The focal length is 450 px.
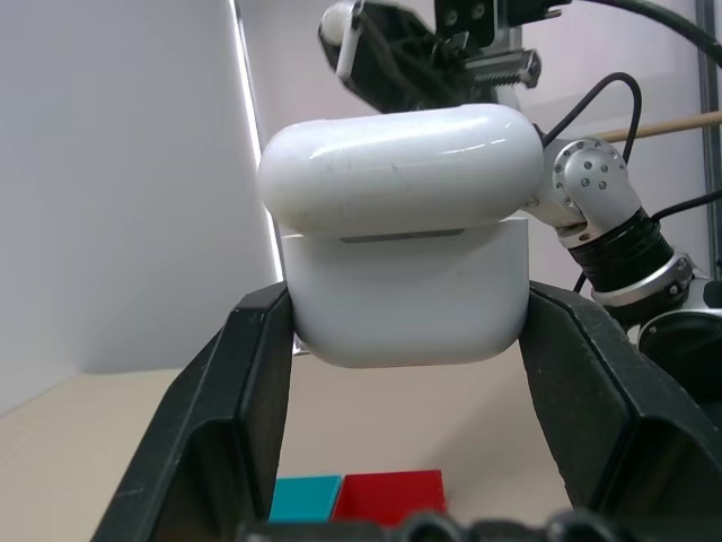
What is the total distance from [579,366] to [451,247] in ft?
0.10

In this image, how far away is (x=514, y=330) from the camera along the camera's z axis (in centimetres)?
8.8

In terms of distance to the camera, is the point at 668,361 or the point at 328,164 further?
the point at 668,361

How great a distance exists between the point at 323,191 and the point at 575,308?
0.05 m

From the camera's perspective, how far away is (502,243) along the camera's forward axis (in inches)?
3.25

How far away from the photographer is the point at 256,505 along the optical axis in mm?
68

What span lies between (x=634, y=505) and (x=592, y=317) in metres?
0.03

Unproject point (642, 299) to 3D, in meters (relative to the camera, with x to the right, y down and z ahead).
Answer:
(0.197, 0.019, 0.309)

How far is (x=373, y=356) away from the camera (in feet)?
0.30

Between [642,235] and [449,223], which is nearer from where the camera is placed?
[449,223]

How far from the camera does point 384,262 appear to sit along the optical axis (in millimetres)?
86

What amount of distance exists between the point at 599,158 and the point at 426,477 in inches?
9.60

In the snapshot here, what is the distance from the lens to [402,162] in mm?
72

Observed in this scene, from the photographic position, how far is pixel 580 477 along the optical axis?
69mm

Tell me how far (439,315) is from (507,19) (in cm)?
21.7

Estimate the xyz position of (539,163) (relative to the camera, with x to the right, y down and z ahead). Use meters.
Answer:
(0.030, -0.018, 0.075)

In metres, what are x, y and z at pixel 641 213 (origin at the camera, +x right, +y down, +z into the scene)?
(0.194, -0.041, 0.306)

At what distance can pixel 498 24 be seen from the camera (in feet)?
0.76

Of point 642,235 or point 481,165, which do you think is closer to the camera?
point 481,165

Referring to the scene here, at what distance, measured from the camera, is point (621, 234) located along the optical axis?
30.4 cm
